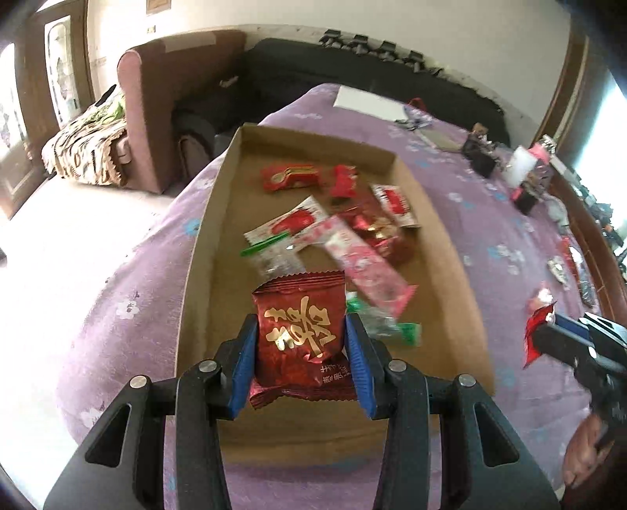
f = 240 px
the purple flowered cloth located at 118,306 camera depth = 138 millimeters.
the cardboard tray located at 435,221 ↔ the purple flowered cloth located at 118,306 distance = 284 millimeters.
farther from viewpoint the spot at 442,91 vs the cardboard tray located at 435,221 = The spot at 442,91.
the spot at 197,304 → the spot at 216,315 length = 21 millimeters.
distance from camera to the spot at 197,304 = 131 millimeters.
more distant of the spot at 235,372 / the spot at 379,132 = The spot at 379,132.
